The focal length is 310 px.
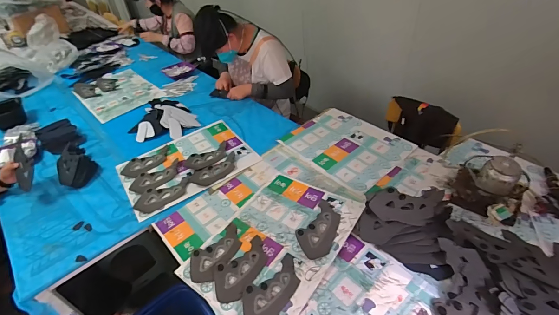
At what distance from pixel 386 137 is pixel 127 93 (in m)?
1.61

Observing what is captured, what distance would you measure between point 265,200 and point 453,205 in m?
0.69

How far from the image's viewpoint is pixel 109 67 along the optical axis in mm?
2328

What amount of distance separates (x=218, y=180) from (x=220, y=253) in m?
0.35

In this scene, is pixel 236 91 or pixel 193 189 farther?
pixel 236 91

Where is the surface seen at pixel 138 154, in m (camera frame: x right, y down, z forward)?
(-0.662, -0.012, 1.445)

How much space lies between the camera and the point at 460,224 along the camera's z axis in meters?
1.04

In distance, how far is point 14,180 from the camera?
1.26m

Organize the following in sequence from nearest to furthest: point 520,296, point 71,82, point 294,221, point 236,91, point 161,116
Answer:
point 520,296
point 294,221
point 161,116
point 236,91
point 71,82

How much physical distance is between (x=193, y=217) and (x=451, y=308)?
33.85 inches

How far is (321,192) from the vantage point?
1158mm

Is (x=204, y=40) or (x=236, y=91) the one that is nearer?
(x=204, y=40)

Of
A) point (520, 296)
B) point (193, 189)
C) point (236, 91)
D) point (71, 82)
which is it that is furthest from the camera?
point (71, 82)

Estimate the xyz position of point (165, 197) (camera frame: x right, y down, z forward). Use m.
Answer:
(-0.449, 0.158, 1.213)

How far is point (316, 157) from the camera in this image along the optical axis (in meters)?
1.36

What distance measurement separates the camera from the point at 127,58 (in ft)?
7.94

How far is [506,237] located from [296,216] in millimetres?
705

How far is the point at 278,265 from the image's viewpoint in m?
0.96

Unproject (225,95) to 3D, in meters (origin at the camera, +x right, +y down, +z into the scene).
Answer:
(-0.322, -0.367, 1.834)

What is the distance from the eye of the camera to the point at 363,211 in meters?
1.04

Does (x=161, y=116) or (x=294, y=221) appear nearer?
(x=294, y=221)

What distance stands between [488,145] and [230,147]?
117.1cm

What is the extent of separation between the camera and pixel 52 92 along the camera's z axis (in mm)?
2069
